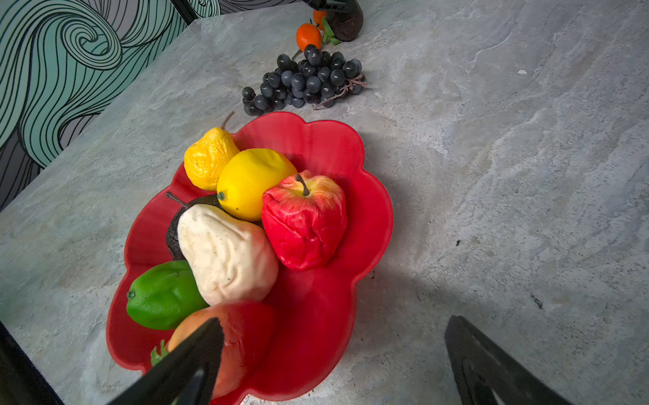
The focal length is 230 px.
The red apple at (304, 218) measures 64 mm across.
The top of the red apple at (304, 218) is 75 mm above the work surface.
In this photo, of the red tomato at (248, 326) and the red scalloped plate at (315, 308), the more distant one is the red scalloped plate.
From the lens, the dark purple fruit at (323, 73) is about 285 mm away.
